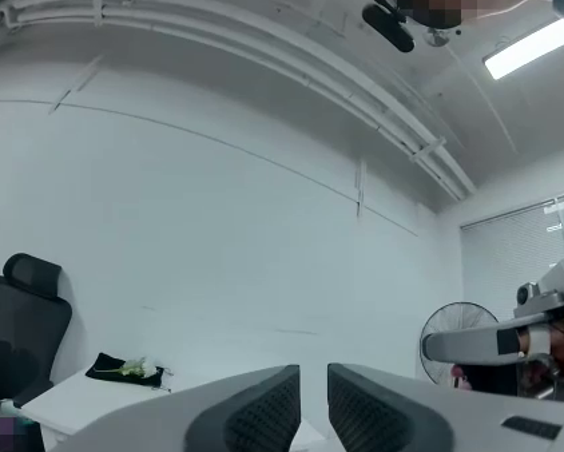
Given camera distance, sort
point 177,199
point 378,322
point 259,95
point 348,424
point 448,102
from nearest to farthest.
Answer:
point 348,424
point 177,199
point 378,322
point 259,95
point 448,102

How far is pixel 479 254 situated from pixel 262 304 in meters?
2.23

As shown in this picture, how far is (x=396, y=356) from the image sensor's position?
4.242 feet

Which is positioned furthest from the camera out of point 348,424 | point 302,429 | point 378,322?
point 378,322

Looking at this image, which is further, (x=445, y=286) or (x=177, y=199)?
(x=445, y=286)

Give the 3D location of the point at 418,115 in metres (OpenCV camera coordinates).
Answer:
(1.466, -1.321, 1.907)

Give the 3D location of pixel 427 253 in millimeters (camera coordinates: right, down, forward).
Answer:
(1581, 246, 1869)

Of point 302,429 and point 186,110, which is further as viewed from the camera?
point 186,110

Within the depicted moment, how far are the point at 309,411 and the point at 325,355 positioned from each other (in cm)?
38.9

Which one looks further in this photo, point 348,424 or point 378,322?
point 378,322

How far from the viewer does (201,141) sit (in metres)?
1.32

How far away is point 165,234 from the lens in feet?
3.44

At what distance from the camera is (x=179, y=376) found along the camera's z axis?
0.79 m

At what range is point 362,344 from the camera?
1.23m

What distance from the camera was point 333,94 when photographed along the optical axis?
144.1 cm

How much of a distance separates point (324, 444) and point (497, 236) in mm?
2409

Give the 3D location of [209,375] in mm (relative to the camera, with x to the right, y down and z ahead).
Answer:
(-410, 751, 861)

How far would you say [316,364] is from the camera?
3.496ft

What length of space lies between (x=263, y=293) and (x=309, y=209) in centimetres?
67.2

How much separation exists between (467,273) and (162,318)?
2669 mm

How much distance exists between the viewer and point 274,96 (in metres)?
1.74

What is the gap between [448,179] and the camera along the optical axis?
1799mm

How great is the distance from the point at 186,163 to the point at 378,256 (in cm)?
156.9
